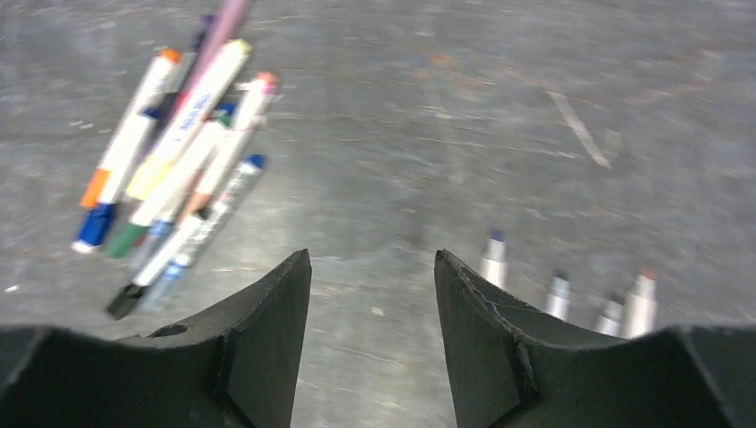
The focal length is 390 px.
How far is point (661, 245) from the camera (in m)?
0.265
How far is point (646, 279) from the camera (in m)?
0.266
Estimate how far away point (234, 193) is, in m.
0.269
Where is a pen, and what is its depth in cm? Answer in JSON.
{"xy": [148, 93], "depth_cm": 25.9}
